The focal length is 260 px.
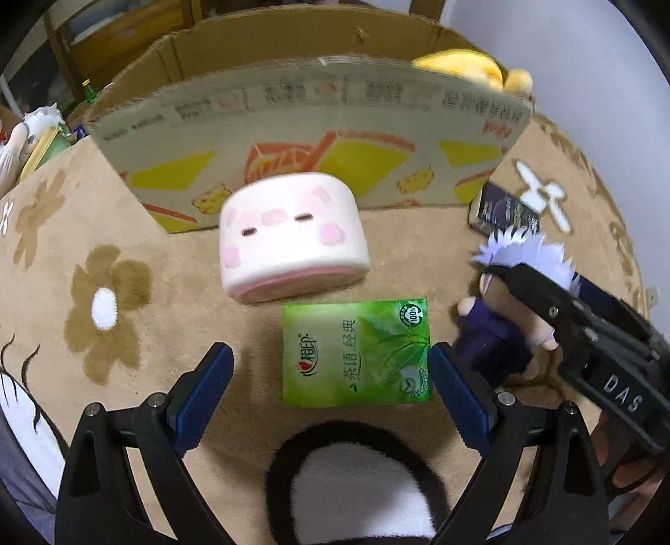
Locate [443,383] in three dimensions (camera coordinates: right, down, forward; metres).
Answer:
(0.046, 0.045, 0.093)

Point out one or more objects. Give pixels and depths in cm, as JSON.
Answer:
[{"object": "green tissue pack", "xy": [356, 352], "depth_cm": 11.6}, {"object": "pale pink cylindrical plush", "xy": [293, 239], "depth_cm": 11.0}, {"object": "tan carpet", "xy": [398, 252], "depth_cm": 16.9}, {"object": "open cardboard box", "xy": [302, 126], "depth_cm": 10.3}]

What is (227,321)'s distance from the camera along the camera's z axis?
145 mm

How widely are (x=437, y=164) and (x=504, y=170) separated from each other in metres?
0.138

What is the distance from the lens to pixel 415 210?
18.3 cm

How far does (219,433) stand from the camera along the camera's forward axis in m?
0.121

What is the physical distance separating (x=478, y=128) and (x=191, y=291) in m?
0.198

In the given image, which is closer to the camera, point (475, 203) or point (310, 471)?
point (310, 471)

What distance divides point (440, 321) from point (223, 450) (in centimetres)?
15.7

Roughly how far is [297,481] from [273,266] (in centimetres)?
12.5

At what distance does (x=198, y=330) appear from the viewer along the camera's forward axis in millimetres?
142

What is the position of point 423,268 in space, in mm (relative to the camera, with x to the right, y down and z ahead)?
(61, -4, 166)

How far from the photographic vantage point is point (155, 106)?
0.232 ft

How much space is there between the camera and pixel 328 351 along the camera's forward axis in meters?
0.116

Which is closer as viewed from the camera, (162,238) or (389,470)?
(389,470)

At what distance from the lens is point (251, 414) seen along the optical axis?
0.420ft

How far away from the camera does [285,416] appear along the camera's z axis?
0.129m
